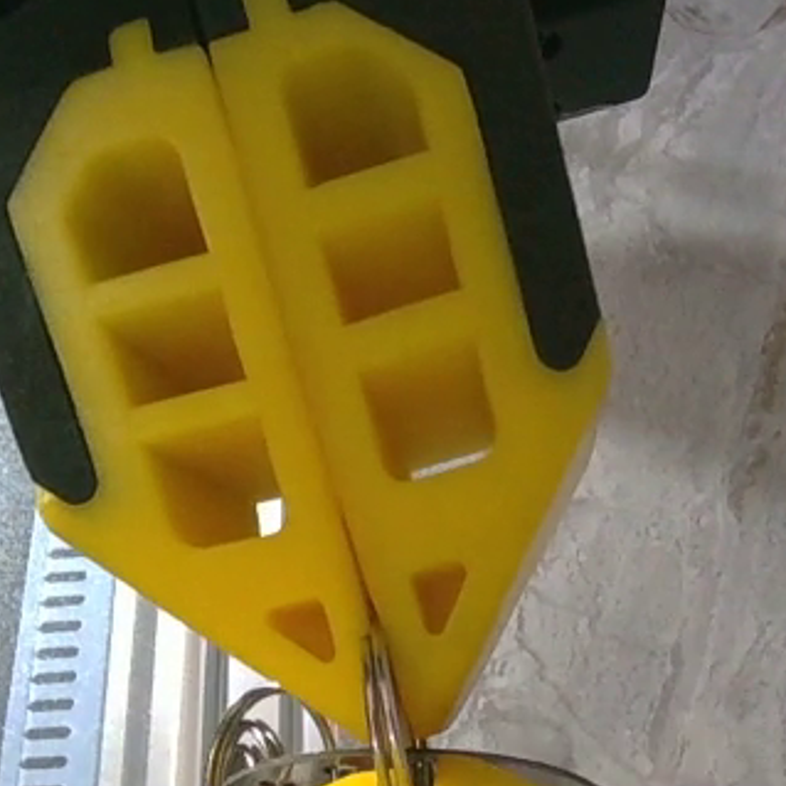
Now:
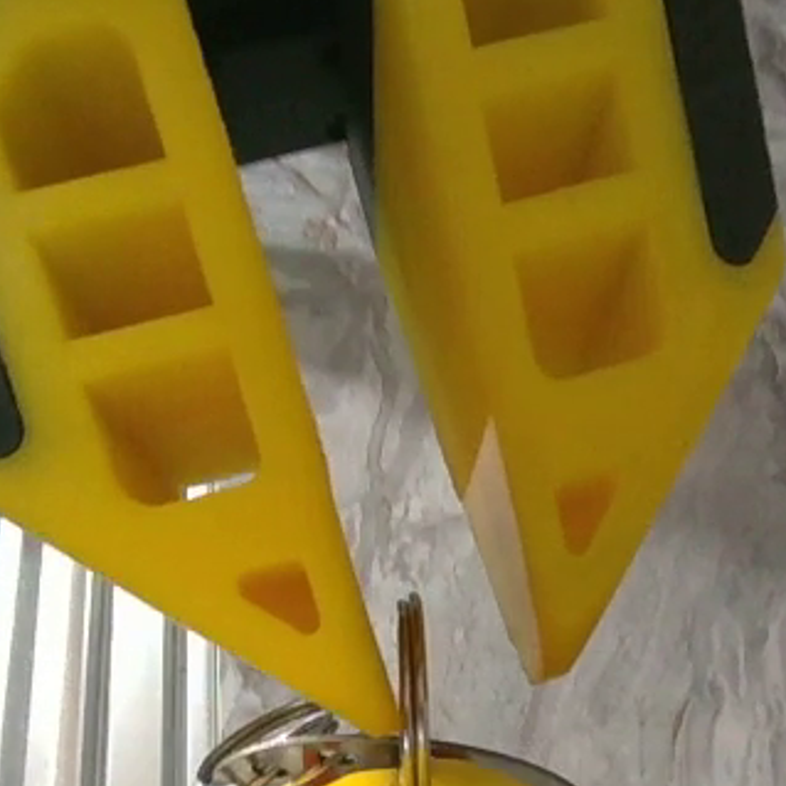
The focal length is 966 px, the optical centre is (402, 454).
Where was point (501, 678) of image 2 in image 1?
[629, 670]
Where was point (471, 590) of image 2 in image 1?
[595, 577]
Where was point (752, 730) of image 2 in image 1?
out of view
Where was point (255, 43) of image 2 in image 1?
moved
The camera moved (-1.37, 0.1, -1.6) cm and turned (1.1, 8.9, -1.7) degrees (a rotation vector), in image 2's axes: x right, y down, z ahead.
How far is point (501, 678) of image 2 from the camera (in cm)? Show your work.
Same point in image 1: (629, 670)
Lens distortion: small
With the camera's turn undone = (629, 670) rotated by (-1.1, -8.9, 1.7) degrees = (469, 689)
Shift in x = 469 − 501 = -32 px
Pixels from centre = 469 − 402 = 67 px
Depth = (focal length × move right − pixels from centre × move ahead) ÷ shift = (966 × (-1.37) − 67 × (-1.6)) ÷ (-32) = (-1323.42 − (-107.2)) ÷ (-32) = -1216.22 ÷ (-32) = 38.0 cm
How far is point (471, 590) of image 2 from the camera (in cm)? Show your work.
Same point in image 1: (595, 577)
Lens distortion: small
With the camera's turn undone = (595, 577) rotated by (-1.1, -8.9, 1.7) degrees = (439, 597)
Shift in x = 439 − 471 = -32 px
Pixels from centre = 439 − 402 = 37 px
Depth = (focal length × move right − pixels from centre × move ahead) ÷ shift = (966 × (-1.37) − 37 × (-1.6)) ÷ (-32) = (-1323.42 − (-59.2)) ÷ (-32) = -1264.22 ÷ (-32) = 39.5 cm
